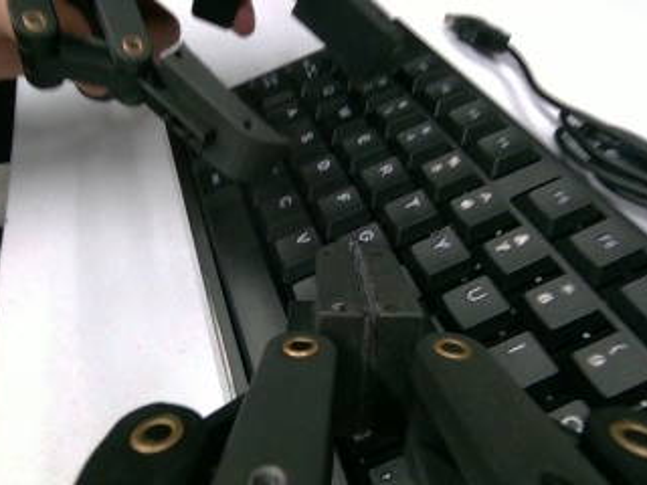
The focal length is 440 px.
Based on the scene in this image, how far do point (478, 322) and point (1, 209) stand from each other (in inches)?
58.41

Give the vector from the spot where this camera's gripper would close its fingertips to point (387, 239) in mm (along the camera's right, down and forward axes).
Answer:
(17, -8, 37)

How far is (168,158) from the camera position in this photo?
21.6cm

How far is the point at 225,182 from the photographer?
6.85 inches

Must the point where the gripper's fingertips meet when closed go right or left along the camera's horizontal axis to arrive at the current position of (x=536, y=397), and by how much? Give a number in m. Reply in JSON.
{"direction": "right", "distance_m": 0.048}

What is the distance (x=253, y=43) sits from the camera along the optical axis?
263 mm

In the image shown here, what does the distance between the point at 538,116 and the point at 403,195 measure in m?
0.082

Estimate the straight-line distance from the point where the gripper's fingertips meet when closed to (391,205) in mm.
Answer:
46

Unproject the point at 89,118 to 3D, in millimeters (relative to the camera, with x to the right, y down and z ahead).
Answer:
(-136, -73, 250)

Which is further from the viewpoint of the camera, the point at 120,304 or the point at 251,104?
the point at 251,104

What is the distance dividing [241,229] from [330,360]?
10.2 cm

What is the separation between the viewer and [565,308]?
0.118 m

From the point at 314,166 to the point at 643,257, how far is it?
10.7cm

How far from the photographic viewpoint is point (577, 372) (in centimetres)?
11.0

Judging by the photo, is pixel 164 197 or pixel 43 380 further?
pixel 164 197

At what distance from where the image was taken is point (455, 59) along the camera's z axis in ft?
0.740

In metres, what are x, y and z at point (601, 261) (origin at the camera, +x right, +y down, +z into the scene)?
(0.076, 0.005, 0.123)

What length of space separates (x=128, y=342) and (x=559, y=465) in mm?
149

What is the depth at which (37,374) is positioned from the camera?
0.514ft

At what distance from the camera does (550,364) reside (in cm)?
11.1

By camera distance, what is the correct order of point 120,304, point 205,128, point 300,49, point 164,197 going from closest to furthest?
point 205,128, point 120,304, point 164,197, point 300,49

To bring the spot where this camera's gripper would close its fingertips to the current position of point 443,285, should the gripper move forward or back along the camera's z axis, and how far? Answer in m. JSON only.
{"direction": "forward", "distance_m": 0.020}

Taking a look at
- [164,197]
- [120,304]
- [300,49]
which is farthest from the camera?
[300,49]

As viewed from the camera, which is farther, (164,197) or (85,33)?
(164,197)

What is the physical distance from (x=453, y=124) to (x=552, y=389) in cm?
9.9

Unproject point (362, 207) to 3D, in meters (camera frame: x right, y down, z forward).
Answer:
(0.013, -0.012, 0.152)

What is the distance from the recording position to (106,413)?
0.144m
